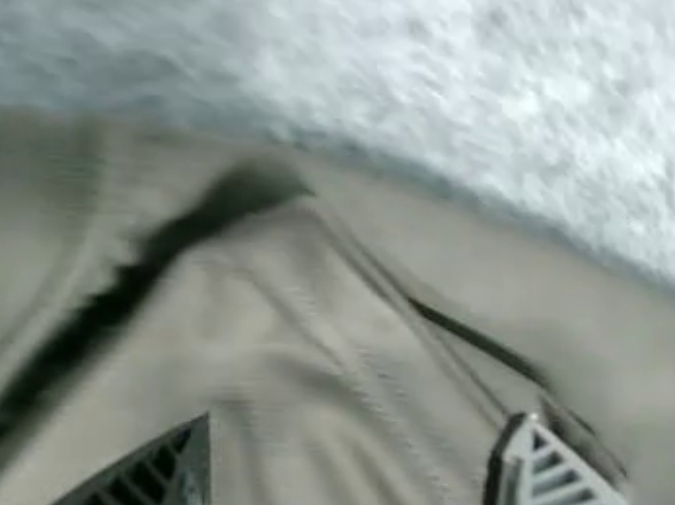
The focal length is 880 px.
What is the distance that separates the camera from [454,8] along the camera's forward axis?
18.0cm

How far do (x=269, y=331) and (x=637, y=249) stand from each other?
0.08 metres

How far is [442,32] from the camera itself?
18.1cm

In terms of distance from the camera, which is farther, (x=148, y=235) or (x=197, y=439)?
(x=148, y=235)

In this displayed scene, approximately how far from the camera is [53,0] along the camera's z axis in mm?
164

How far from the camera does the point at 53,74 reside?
0.17 metres

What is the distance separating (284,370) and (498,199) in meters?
0.06

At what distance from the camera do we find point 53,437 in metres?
0.17

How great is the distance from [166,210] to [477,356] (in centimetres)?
7.2

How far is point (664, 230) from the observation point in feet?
0.65

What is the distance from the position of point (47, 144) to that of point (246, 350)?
5.6 centimetres

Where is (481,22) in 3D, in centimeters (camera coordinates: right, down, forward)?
(2.8, -4.5, 18.1)

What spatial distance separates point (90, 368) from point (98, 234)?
0.089 ft

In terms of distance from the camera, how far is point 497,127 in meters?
0.19

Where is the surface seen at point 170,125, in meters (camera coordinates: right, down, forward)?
(-0.033, -0.025, 0.172)

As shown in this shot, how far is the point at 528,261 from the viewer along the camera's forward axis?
0.615ft

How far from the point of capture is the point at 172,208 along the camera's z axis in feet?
0.56

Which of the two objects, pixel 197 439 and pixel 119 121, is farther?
pixel 119 121

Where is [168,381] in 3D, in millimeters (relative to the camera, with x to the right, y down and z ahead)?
(-34, 26, 175)

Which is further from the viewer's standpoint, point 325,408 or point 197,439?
point 325,408
